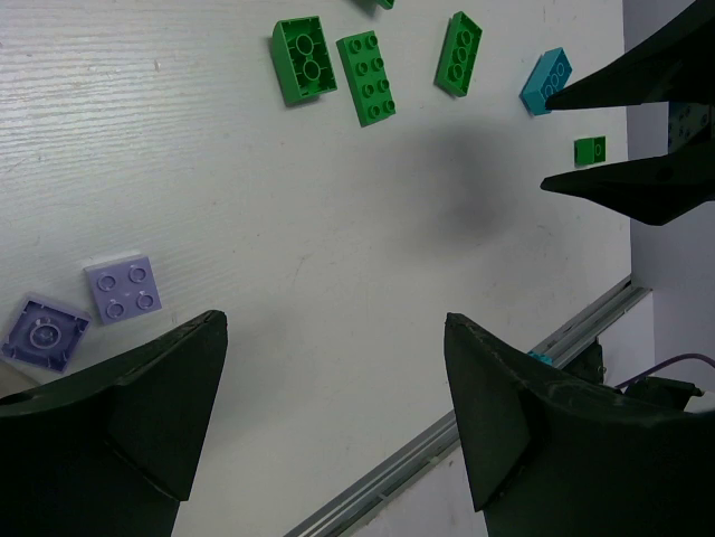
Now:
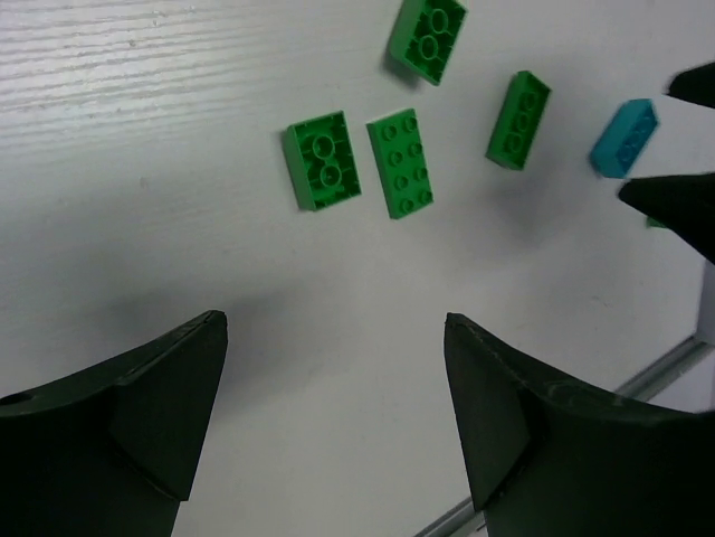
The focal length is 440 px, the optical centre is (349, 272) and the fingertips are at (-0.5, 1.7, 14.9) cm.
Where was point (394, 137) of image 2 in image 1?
[360, 50]
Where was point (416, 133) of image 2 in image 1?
[377, 50]
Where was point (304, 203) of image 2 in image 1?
[291, 95]
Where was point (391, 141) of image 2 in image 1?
[357, 54]
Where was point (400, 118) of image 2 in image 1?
[363, 36]
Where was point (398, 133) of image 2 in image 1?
[362, 48]
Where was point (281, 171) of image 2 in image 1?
[269, 73]
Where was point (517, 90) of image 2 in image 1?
[455, 28]
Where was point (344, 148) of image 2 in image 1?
[321, 49]
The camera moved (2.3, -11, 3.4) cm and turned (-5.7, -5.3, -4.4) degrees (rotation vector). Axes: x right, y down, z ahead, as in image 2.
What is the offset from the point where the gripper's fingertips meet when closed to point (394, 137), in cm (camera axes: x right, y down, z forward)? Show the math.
In image 1: (360, 50)
Lens distortion: small
Without the rotation = (360, 50) rotated by (5.7, 5.3, 4.4) degrees = (423, -7)
Parallax in y = -7 - 137 = -144 px
Pixels from centre = -7 - 272 = -279 px
Depth = (focal length · move down - pixels from centre · move ahead) / parallax = (440 · (-11) - (-279) · 3.4) / (-144) = (-4840 - (-948.6)) / (-144) = -3891.4 / (-144) = 27.0 cm
Right of the camera = (x - centre x) · depth / focal length = (394 - 349) · 27.0 / 440 = 2.8 cm
Down from the camera = (y - centre y) · depth / focal length = (137 - 272) · 27.0 / 440 = -8.3 cm
From the fingertips = (right, down, depth) - fingertips = (2.8, -8.3, 27.0) - (-0.5, 1.7, 14.9) = (3.3, -10.0, 12.1) cm
If I closed now, would that point be between the fingertips? no
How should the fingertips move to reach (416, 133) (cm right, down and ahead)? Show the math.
In image 1: (377, 50)
Lens distortion: small
Without the rotation = (377, 50) rotated by (5.7, 5.3, 4.4) degrees = (441, -7)
Parallax in y = -7 - 133 = -140 px
Pixels from centre = -7 - 272 = -279 px
Depth = (focal length · move down - pixels from centre · move ahead) / parallax = (440 · (-11) - (-279) · 3.4) / (-140) = (-4840 - (-948.6)) / (-140) = -3891.4 / (-140) = 27.8 cm
Right of the camera = (x - centre x) · depth / focal length = (416 - 349) · 27.8 / 440 = 4.2 cm
Down from the camera = (y - centre y) · depth / focal length = (133 - 272) · 27.8 / 440 = -8.8 cm
From the fingertips = (right, down, depth) - fingertips = (4.2, -8.8, 27.8) - (-0.5, 1.7, 14.9) = (4.7, -10.5, 12.9) cm
If I closed now, would that point be between the fingertips? no
